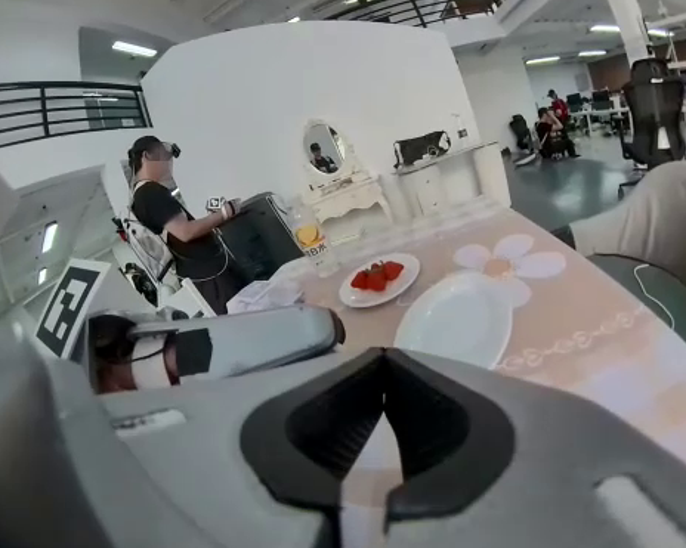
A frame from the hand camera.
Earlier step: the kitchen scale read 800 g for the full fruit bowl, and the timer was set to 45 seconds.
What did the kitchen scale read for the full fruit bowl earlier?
The scale read 800 g for the full fruit bowl.
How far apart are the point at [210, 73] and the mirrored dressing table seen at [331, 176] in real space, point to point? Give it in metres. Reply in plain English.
Best guess: 2.02 metres.
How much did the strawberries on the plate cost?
I can't tell from the photo what the strawberries cost.
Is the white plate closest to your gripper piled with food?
No, it's empty.
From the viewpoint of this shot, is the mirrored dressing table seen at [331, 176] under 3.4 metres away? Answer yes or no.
yes
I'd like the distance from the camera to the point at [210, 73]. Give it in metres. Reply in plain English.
Roughly 1.89 metres from the viewpoint.
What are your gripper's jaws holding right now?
The jaws aren't holding anything.
